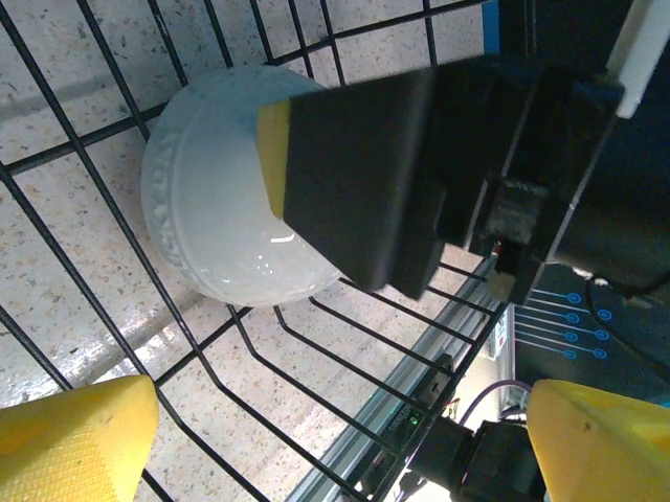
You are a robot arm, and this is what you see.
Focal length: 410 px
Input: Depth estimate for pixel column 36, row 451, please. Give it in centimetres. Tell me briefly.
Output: Its depth is about 6.1 cm.
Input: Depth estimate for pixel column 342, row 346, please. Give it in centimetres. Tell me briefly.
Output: Its depth is about 33.1 cm.
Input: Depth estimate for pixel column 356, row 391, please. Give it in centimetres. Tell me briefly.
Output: Its depth is about 35.6 cm.
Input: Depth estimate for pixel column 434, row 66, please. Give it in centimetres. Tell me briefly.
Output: Its depth is about 8.8 cm.
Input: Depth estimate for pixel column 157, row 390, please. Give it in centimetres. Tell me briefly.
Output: Its depth is about 19.4 cm.
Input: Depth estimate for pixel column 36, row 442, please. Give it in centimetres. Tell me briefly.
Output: Its depth is about 6.3 cm.
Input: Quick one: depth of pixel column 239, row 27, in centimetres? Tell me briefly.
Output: Looks like 21.6 cm.
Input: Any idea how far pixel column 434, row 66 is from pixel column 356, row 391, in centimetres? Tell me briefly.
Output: My estimate is 31.4 cm.
